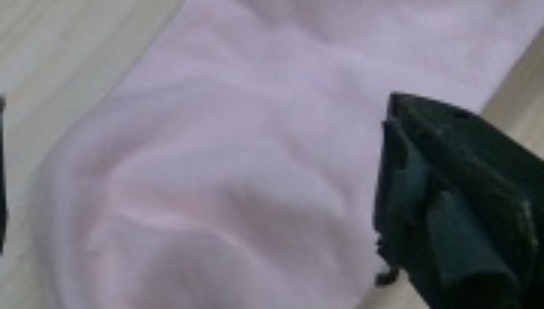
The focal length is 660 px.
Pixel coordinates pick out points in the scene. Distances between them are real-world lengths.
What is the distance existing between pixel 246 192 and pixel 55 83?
2.36 inches

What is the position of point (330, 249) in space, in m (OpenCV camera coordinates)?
(0.013, 0.022, 0.161)

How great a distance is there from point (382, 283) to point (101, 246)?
6.5 cm

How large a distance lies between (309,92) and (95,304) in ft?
0.25

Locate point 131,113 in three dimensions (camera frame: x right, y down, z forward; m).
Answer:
(-0.035, -0.010, 0.162)

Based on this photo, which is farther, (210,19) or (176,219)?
(210,19)

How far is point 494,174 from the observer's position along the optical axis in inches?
3.21

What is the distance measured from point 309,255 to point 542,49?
9.0cm

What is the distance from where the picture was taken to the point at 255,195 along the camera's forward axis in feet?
0.52

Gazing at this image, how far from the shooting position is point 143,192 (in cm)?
15.8

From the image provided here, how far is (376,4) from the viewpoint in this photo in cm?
17.7

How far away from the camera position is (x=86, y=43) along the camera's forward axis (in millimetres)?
176

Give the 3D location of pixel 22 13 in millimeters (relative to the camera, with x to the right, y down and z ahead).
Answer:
(-71, -40, 177)

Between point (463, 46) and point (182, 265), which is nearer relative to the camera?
point (182, 265)

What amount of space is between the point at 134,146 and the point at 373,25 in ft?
0.23

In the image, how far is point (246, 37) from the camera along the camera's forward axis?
177mm

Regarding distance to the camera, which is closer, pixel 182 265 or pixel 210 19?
pixel 182 265

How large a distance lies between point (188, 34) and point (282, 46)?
0.083 feet

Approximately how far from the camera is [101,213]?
0.510 feet

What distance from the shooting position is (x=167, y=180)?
159mm

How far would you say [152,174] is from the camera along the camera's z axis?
15.9 centimetres
